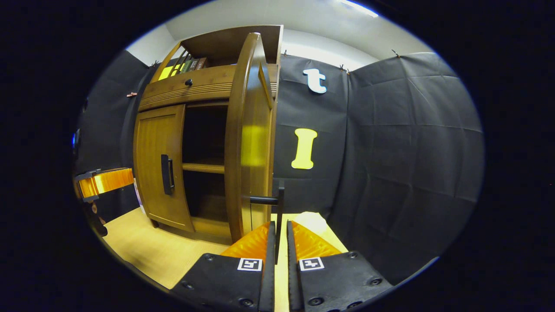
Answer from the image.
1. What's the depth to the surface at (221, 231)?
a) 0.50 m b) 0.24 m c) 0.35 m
a) 0.50 m
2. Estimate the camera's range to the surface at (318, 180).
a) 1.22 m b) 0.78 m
a) 1.22 m
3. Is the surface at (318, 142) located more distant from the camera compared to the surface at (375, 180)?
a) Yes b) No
a) Yes
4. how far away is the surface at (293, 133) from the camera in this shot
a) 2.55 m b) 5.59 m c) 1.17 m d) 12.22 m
c) 1.17 m
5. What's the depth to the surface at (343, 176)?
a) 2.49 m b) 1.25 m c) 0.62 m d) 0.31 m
b) 1.25 m
